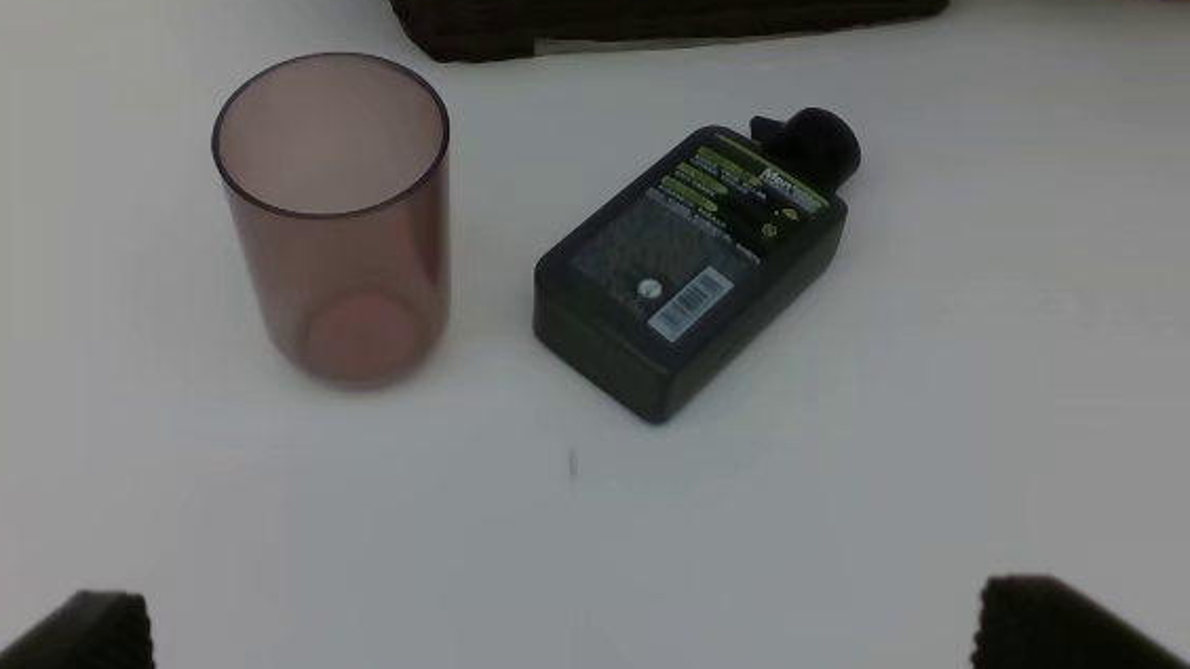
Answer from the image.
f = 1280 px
Prompt: Judging by the image, how wide do you think the translucent mauve cup is?
Response: The width across the translucent mauve cup works out to 6.5cm.

Prompt: Please tell me the depth of the translucent mauve cup as seen from the camera.
Response: The image puts the translucent mauve cup at a depth of 36.2cm.

Prompt: Looking at this picture, how long is the translucent mauve cup?
Response: In the real world, the longest dimension of the translucent mauve cup is about 10.8cm.

